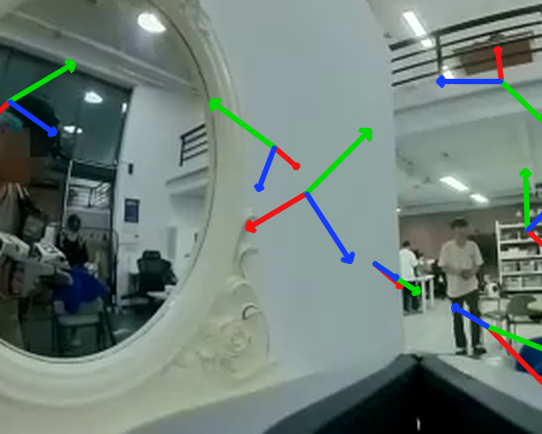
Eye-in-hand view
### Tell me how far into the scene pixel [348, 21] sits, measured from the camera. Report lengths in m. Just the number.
0.99

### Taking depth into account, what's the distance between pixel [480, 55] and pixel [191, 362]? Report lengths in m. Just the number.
3.69

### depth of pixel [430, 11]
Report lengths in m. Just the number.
3.74

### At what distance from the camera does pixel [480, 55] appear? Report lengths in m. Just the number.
2.52

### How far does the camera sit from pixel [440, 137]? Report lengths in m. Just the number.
3.09

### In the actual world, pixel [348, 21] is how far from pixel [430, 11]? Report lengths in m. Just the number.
4.27

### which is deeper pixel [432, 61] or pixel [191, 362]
pixel [432, 61]

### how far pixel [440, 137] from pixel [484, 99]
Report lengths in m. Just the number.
0.79

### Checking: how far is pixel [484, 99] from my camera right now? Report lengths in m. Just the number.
2.35

